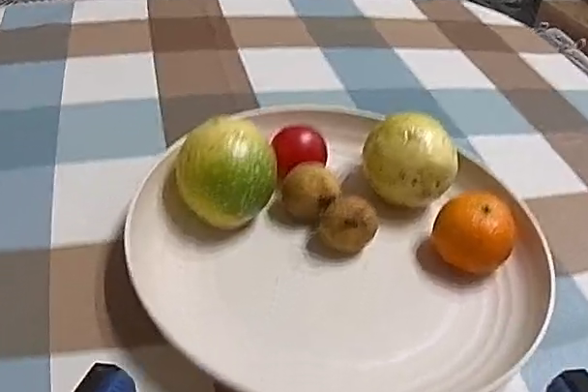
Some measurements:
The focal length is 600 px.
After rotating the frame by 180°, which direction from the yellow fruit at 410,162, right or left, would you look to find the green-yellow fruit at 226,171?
right
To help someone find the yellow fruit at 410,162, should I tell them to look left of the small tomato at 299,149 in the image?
no
